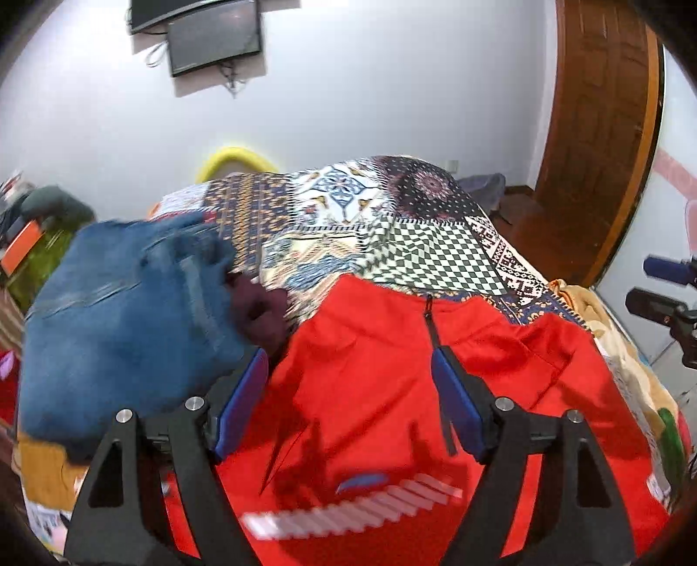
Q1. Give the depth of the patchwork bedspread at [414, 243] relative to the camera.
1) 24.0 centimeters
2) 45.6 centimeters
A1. 2

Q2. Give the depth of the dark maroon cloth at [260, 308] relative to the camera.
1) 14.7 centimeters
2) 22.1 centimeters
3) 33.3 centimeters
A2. 2

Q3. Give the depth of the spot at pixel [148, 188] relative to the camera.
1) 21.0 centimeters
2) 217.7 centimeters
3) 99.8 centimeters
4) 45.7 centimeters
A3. 3

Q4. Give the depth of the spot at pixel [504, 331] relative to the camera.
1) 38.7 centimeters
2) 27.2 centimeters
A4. 2

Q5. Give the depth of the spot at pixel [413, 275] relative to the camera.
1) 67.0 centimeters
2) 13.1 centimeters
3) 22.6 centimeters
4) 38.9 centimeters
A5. 4

